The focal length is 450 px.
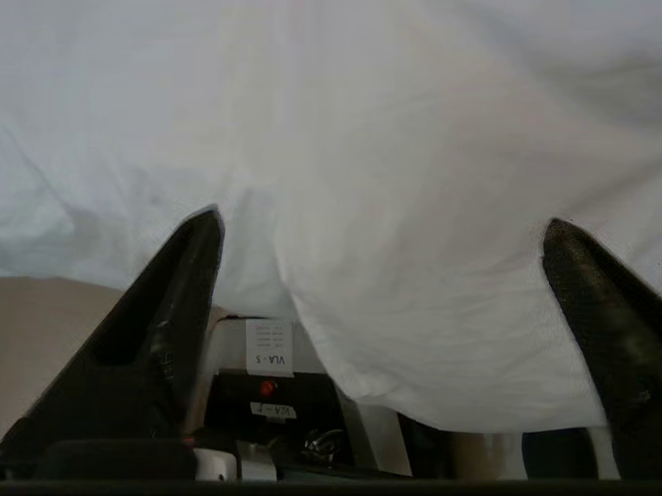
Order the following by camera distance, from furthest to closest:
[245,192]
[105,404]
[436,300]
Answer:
[245,192] > [436,300] > [105,404]

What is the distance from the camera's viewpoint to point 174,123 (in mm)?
390

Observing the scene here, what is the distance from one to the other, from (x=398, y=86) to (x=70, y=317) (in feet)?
5.06

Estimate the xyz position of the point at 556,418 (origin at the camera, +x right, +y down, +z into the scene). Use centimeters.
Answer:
(16.9, 12.8, 32.7)

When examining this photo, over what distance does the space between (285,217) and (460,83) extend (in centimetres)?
14.1

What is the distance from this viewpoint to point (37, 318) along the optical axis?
157.1 cm

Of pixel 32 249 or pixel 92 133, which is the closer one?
pixel 92 133

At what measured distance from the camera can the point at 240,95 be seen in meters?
0.31

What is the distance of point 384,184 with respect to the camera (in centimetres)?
26.2

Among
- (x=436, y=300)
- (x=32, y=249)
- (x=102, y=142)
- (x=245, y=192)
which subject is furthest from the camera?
(x=32, y=249)

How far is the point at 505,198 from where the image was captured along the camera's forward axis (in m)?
0.22

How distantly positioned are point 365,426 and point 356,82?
60.2cm

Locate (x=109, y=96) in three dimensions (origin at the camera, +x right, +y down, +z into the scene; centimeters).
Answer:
(-21.1, -14.5, 43.7)

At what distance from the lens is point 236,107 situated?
12.44 inches

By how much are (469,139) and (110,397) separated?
205mm

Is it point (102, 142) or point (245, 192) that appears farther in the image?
point (102, 142)

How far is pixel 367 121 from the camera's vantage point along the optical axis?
0.26 m

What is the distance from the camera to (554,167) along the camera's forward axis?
20.4 centimetres

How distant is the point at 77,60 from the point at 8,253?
11.79 inches

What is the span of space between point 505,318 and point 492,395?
0.10 metres

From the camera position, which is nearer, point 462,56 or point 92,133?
point 462,56

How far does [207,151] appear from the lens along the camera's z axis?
34.5 centimetres

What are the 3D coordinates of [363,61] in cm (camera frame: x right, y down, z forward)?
(1.8, -10.5, 25.3)
